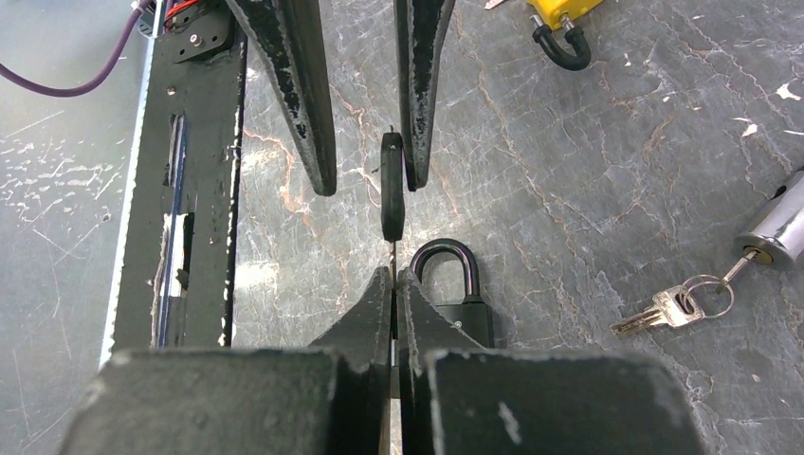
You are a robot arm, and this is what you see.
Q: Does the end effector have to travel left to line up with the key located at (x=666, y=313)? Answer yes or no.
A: No
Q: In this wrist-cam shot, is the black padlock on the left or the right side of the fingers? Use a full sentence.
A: Compared with the jaws, the black padlock is off to the right.
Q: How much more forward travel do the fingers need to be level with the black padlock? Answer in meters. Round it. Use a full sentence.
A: The remaining forward travel before the fingers are even with the black padlock is 0.02 metres.
